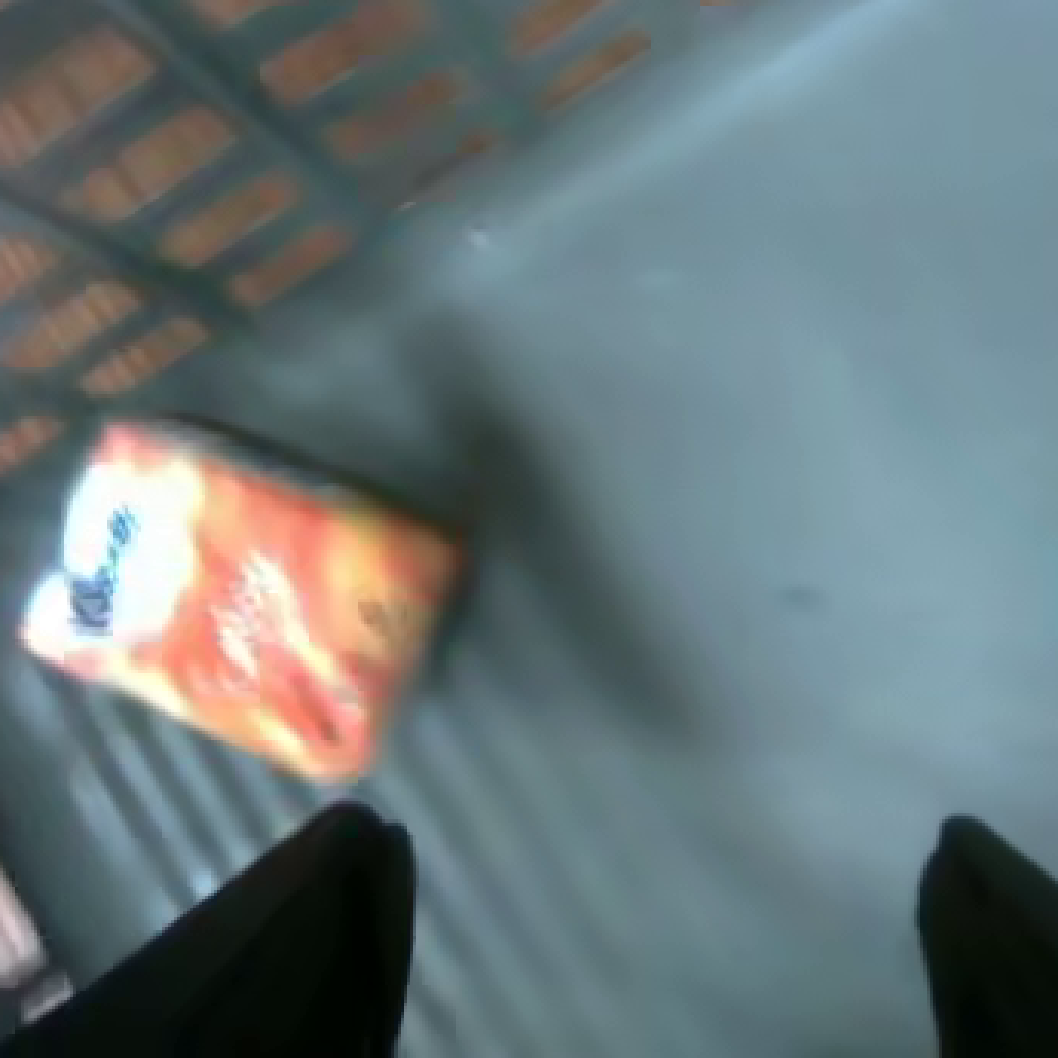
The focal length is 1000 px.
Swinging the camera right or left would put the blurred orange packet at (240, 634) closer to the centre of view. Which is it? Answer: Left.
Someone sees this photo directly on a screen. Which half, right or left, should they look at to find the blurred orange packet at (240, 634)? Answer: Left.
